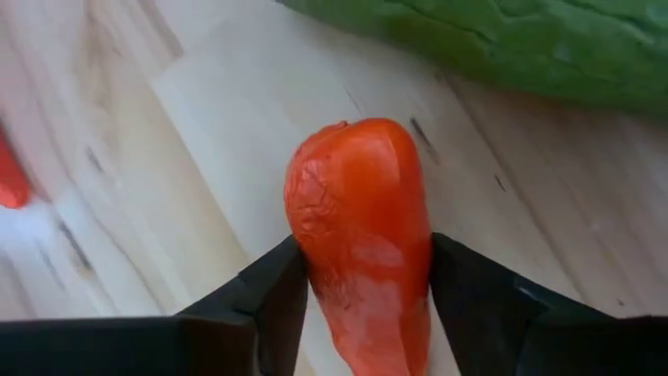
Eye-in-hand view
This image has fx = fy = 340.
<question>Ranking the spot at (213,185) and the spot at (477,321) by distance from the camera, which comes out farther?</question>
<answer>The spot at (213,185).</answer>
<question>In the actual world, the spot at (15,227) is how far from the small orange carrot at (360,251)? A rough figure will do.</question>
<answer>19 cm.</answer>
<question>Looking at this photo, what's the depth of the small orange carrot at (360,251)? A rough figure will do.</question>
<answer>8 cm.</answer>
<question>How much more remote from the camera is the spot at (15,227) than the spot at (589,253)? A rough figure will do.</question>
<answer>7 cm.</answer>
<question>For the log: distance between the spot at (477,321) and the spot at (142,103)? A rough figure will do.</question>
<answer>15 cm.</answer>
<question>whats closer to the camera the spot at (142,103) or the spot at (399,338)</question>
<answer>The spot at (399,338).</answer>
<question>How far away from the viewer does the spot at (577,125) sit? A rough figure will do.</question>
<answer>10 cm.</answer>
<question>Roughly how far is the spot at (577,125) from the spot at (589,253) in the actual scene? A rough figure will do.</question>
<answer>4 cm.</answer>
